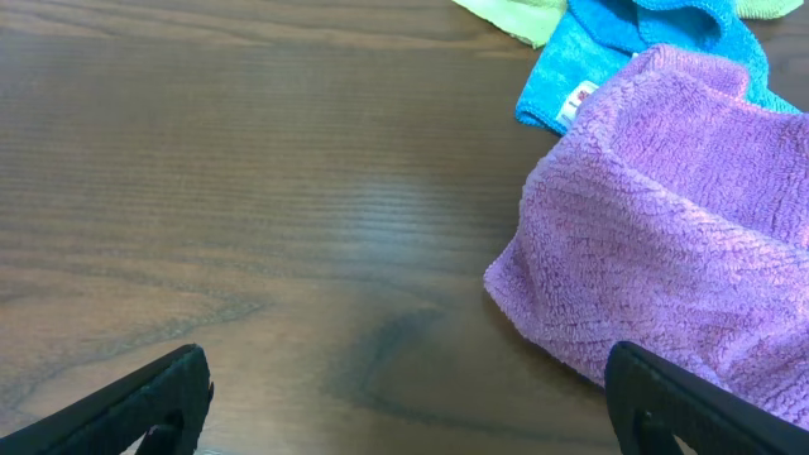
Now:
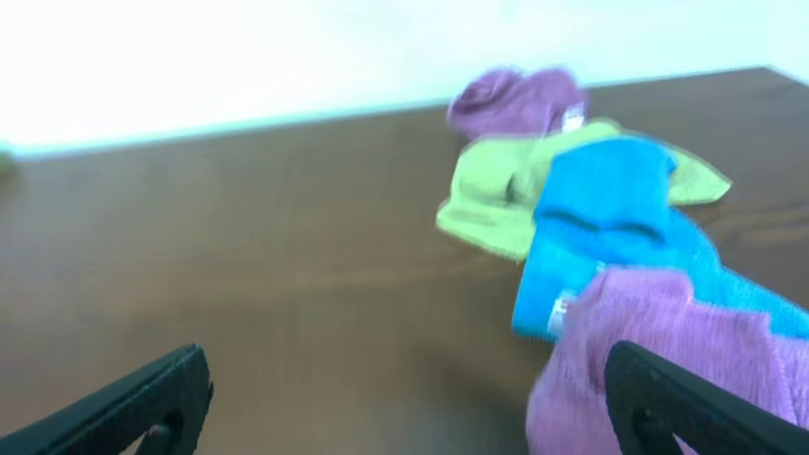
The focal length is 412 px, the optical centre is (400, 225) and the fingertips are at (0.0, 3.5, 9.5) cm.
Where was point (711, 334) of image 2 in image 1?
[749, 137]
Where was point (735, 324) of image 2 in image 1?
[784, 127]
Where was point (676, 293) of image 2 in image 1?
[729, 86]
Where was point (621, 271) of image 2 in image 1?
[674, 48]
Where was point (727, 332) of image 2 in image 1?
[770, 137]
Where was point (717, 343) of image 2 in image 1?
[753, 147]
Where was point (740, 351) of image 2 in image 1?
[777, 157]
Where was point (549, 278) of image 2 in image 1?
[568, 68]
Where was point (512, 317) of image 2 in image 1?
[518, 102]
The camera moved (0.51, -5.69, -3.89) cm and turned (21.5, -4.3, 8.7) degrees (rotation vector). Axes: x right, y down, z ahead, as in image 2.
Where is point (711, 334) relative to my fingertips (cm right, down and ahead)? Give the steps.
Match in image 1: (749, 137)
Lens distortion: small
Corrected for the turn = (749, 137) rotated by (-21.5, 4.3, -8.7) degrees = (786, 236)
Shift in y = 236 - 334 = -98 px
Pixels from centre = 236 - 225 = 11 px
Depth = (focal length * move down - pixels from centre * move ahead) / shift = (412 * (-5.69) - 11 * (-3.89)) / (-98) = (-2344.28 - (-42.79)) / (-98) = -2301.49 / (-98) = 23.5 cm
Right of the camera: about 18.0 cm
Down from the camera: about 6.3 cm
Offset = (right, down, depth) - fingertips = (18.0, 6.3, 23.5) - (0.0, 3.5, 9.5) = (18.0, 2.8, 14.0) cm
Between the fingers? no
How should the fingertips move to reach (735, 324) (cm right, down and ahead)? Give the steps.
Match in image 1: (784, 127)
Lens distortion: small
Corrected for the turn = (784, 127) rotated by (-21.5, 4.3, -8.7) degrees = (818, 221)
Shift in y = 221 - 324 = -103 px
Pixels from centre = 221 - 225 = -4 px
Depth = (focal length * move down - pixels from centre * move ahead) / shift = (412 * (-5.69) - (-4) * (-3.89)) / (-103) = (-2344.28 - 15.56) / (-103) = -2359.84 / (-103) = 22.9 cm
Right of the camera: about 18.9 cm
Down from the camera: about 5.6 cm
Offset = (right, down, depth) - fingertips = (18.9, 5.6, 22.9) - (0.0, 3.5, 9.5) = (18.9, 2.1, 13.4) cm
Between the fingers? no
